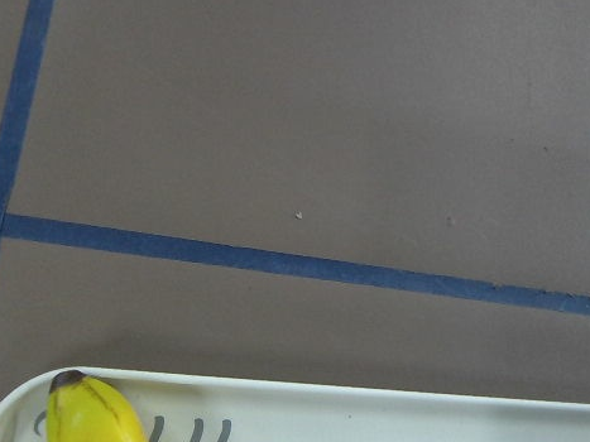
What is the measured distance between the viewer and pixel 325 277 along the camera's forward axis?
27.9 cm

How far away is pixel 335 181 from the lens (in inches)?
11.17

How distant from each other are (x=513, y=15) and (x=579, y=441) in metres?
0.23

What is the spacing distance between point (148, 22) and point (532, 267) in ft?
0.74

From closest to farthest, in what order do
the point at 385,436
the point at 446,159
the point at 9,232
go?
1. the point at 9,232
2. the point at 385,436
3. the point at 446,159

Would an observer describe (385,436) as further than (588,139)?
No

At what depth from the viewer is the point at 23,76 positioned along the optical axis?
0.26 meters

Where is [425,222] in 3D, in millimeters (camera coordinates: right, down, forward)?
(65, 1, 292)

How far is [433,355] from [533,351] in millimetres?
57

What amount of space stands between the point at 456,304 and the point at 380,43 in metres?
0.14

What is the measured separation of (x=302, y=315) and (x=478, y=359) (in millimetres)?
93

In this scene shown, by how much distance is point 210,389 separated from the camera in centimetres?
26.1

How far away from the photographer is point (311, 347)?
275 millimetres

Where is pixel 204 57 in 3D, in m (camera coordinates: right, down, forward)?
(-0.042, -0.076, 0.275)

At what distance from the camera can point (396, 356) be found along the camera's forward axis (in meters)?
0.28

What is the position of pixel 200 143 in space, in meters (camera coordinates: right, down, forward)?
(-0.043, -0.036, 0.271)

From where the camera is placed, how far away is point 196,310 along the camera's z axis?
265mm

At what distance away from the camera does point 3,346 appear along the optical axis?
9.74 inches

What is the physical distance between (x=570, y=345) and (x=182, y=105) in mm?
232

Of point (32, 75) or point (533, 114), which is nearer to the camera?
point (32, 75)

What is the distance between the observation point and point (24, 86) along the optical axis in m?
0.26

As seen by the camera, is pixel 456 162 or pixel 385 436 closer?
pixel 385 436

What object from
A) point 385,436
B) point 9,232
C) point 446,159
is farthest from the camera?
point 446,159
